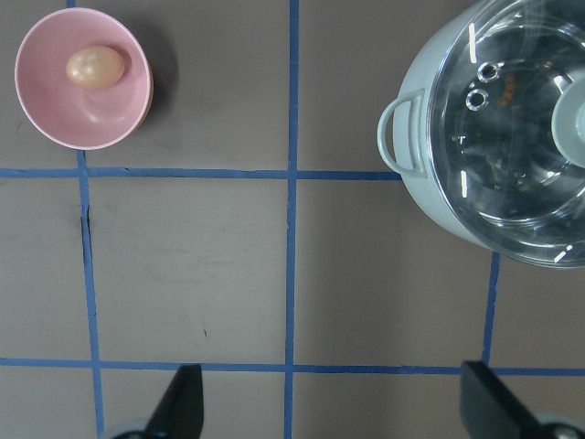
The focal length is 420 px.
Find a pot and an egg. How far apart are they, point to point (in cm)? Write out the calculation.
Pot: pixel (410, 137), depth ~ 36.2 cm
Egg: pixel (95, 66), depth ~ 43.6 cm
Difference across the image ~ 31.8 cm
Depth difference = 43.6 - 36.2 = 7.4 cm
Straight-line distance = sqrt(difference across the image**2 + depth difference**2) = sqrt(31.8**2 + 7.4**2) = 32.6 cm
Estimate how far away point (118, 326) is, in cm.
51.7
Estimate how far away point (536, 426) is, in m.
0.11
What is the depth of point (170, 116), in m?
0.47
